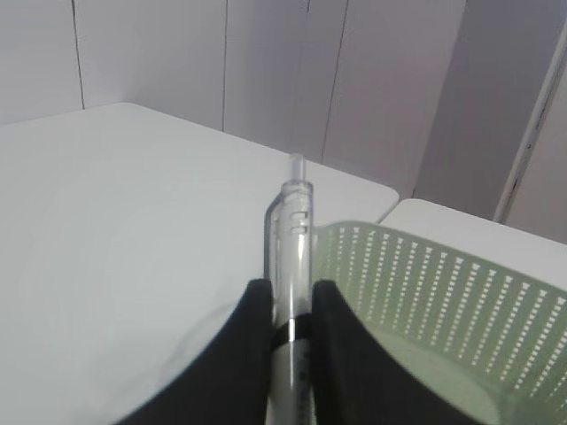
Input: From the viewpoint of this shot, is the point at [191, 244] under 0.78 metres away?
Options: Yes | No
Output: Yes
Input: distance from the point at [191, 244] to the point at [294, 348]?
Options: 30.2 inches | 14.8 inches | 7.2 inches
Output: 14.8 inches
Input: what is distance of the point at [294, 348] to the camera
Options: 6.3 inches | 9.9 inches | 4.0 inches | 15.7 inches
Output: 4.0 inches
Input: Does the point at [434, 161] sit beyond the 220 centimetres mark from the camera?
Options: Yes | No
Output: No
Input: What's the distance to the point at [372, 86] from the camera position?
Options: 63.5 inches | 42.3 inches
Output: 63.5 inches
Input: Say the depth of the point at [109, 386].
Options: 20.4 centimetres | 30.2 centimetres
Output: 30.2 centimetres
